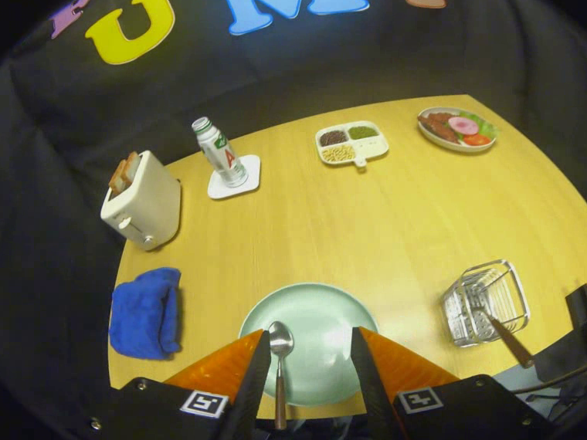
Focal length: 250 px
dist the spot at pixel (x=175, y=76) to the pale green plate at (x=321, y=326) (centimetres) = 70.4
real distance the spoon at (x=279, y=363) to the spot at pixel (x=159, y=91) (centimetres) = 73.7
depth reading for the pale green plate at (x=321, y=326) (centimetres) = 30.4
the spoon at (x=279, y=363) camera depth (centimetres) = 27.7
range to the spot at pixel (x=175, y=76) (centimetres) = 47.7
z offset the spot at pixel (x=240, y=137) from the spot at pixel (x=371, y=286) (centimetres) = 37.1
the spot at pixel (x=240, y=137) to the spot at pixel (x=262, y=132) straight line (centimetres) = 7.2
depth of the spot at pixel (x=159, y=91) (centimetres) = 50.2
